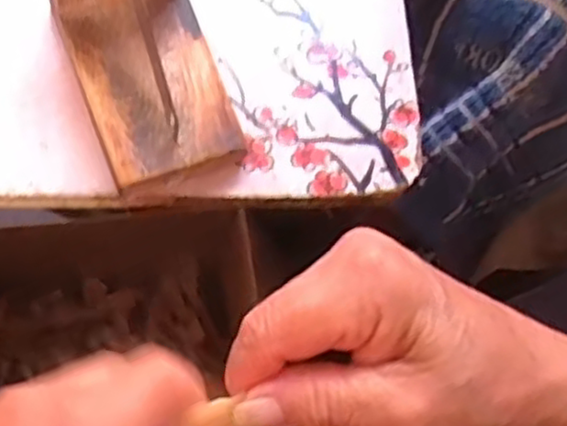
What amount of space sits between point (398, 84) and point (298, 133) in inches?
2.26

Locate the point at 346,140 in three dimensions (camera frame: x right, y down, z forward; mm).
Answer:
(28, -33, 358)

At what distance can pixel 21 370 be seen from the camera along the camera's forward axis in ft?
2.141

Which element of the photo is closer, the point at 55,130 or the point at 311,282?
the point at 311,282

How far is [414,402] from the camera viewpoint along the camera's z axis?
0.231 meters

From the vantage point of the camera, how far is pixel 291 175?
0.345m

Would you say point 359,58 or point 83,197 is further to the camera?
point 359,58

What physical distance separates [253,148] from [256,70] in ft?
0.139

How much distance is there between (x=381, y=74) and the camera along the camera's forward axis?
376mm

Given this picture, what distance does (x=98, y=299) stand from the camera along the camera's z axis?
70.9cm

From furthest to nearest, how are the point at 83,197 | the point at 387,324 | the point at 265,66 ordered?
the point at 265,66 → the point at 83,197 → the point at 387,324

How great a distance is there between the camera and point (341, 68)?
374 millimetres

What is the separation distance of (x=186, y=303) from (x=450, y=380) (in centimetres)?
51.9

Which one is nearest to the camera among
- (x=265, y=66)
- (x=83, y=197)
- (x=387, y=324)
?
(x=387, y=324)

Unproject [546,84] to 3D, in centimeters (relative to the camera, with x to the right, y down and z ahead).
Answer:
(14.0, -6.9, 43.9)

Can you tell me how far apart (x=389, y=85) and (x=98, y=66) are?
143 mm

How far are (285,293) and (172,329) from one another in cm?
48.8

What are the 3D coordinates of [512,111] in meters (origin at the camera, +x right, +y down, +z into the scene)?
(0.125, -0.056, 0.446)

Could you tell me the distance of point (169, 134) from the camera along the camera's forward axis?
0.318 metres

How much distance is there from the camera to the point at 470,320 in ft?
0.785

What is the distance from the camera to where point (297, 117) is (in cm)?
35.7

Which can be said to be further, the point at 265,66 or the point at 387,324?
the point at 265,66
